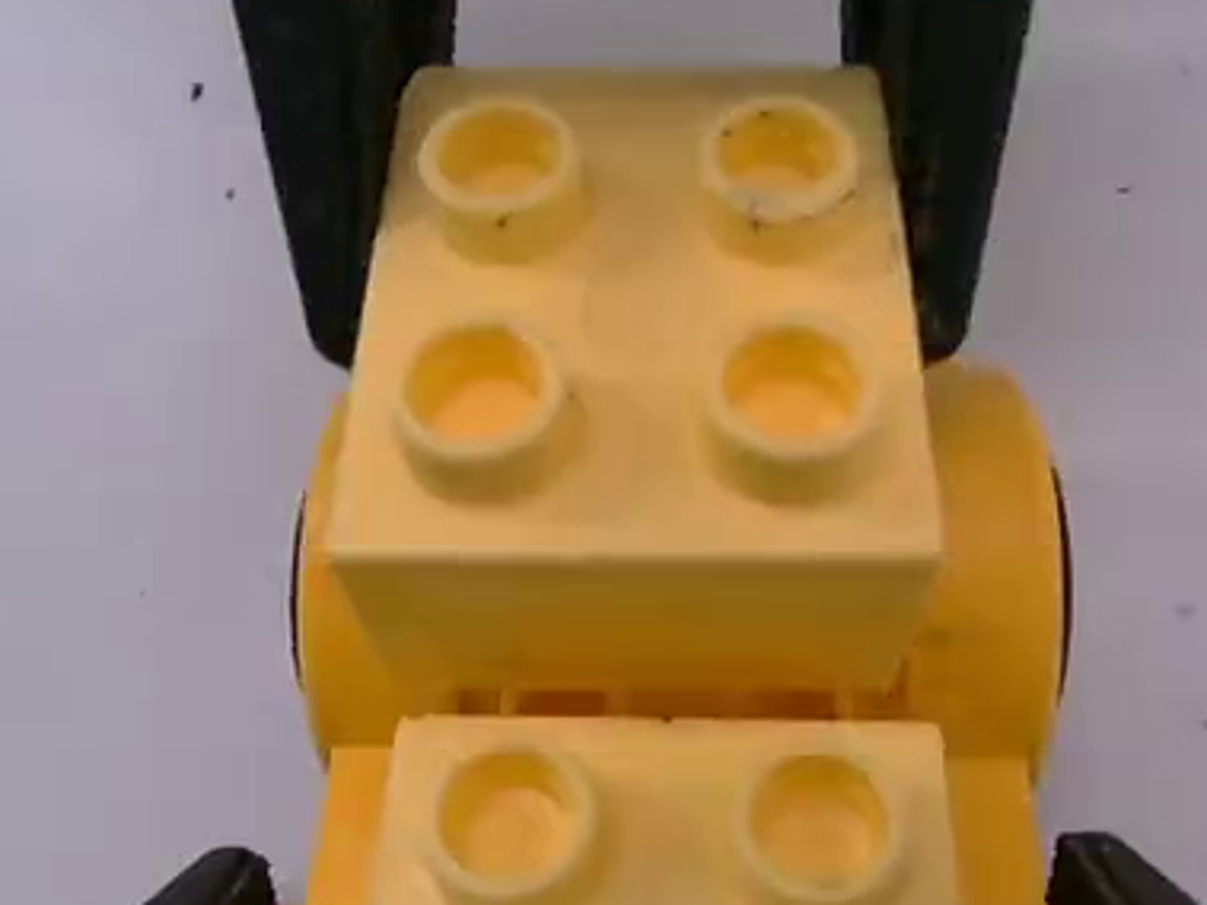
How wide should I open the fingers to get around the raised yellow block? (in m) Number only. Answer: 0.031
Along the viewing direction, how far away is the raised yellow block? (in m) Number only. Answer: 0.070
